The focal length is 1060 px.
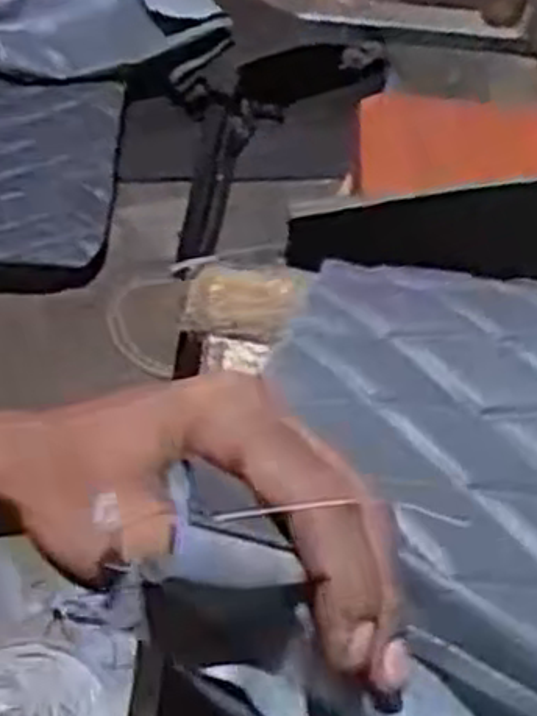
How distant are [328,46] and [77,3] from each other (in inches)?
14.78

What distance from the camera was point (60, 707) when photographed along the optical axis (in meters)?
1.118

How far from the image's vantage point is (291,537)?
0.282 meters

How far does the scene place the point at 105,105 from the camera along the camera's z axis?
1.511 metres

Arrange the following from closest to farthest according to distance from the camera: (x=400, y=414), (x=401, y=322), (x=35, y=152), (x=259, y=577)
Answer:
(x=259, y=577) → (x=400, y=414) → (x=401, y=322) → (x=35, y=152)

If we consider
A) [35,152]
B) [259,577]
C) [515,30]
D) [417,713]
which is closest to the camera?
[259,577]

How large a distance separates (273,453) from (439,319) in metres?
0.271

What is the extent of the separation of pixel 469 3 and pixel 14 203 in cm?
90.2

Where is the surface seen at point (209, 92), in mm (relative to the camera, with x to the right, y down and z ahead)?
(-85, -383, 1540)

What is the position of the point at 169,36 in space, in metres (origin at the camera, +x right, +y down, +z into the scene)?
(-0.141, -0.458, 1.521)

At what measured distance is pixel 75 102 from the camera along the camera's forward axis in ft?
4.949

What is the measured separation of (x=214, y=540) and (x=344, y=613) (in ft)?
0.125

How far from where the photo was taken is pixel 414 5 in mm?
1793

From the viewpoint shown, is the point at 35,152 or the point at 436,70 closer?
the point at 35,152

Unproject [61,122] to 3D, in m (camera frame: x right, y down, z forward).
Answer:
(-0.290, -0.331, 1.494)

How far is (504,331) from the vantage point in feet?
1.819

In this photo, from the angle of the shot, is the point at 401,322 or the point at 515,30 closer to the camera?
the point at 401,322

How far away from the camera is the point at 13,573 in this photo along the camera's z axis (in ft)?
3.900

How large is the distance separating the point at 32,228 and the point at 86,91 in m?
0.242

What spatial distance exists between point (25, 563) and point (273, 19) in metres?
0.912

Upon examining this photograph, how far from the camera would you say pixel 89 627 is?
117.3cm

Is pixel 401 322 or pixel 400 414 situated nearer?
pixel 400 414

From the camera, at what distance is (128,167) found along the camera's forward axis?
1.504 meters
